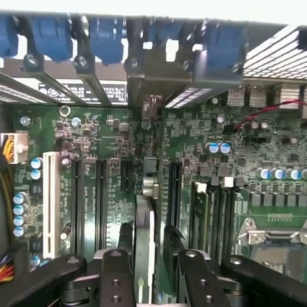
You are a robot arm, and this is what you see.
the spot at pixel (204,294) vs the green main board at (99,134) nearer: The spot at pixel (204,294)
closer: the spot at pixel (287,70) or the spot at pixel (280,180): The spot at pixel (287,70)
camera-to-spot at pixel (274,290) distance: 8 cm
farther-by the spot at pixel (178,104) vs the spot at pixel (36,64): 8 cm
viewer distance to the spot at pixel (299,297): 8 cm
